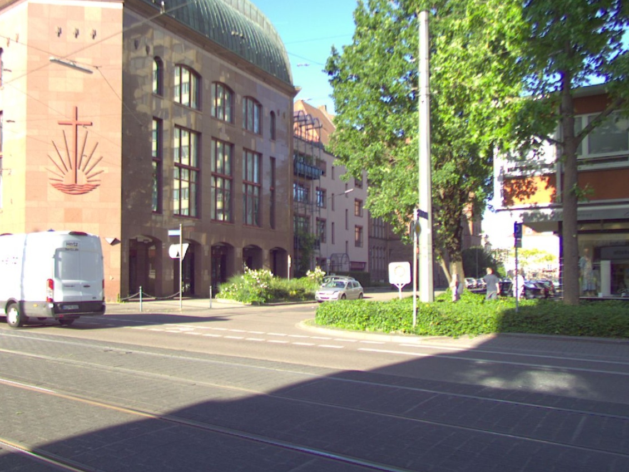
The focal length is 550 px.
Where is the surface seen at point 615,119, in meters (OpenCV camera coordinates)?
(8.55, -3.26, 18.00)

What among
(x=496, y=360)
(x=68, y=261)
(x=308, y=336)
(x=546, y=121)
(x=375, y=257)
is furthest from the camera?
(x=375, y=257)

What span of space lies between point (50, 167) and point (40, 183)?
0.95 metres

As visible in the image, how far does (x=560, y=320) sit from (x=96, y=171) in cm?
2218

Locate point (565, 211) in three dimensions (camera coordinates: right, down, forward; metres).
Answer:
(9.01, -0.85, 22.33)

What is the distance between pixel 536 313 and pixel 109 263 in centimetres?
1140

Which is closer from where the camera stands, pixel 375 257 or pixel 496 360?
pixel 496 360

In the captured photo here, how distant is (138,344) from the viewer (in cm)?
1172

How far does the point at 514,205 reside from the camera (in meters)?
22.8

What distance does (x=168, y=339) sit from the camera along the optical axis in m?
12.9

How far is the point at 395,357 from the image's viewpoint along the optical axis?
11.1 metres

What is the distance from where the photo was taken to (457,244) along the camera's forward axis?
3018 centimetres

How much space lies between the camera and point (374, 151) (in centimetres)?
2818

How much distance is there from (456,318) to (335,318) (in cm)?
362

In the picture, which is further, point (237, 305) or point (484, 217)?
point (484, 217)

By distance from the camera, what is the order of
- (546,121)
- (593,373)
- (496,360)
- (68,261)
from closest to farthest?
(593,373) → (496,360) → (68,261) → (546,121)

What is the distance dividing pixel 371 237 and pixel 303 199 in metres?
21.0

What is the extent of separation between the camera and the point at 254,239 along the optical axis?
40.0 metres

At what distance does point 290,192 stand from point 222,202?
9.21m

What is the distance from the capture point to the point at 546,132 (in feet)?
56.9

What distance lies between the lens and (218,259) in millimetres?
41701

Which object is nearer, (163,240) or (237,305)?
(237,305)

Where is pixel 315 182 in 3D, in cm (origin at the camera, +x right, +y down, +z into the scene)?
(-14, -564, 6110)
